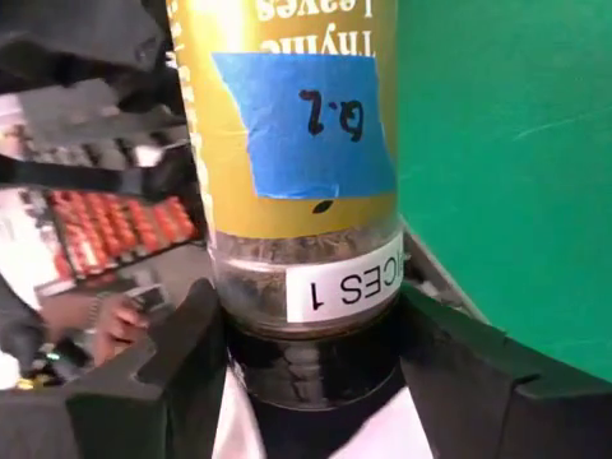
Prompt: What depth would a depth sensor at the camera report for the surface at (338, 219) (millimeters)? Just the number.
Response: 78

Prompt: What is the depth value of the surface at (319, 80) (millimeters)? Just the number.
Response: 70

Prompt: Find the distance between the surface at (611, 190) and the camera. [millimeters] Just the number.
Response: 253

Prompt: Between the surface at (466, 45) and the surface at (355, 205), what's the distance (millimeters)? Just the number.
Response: 268

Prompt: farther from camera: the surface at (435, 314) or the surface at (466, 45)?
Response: surface at (466, 45)

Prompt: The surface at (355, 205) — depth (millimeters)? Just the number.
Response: 78

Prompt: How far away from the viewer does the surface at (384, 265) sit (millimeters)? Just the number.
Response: 87

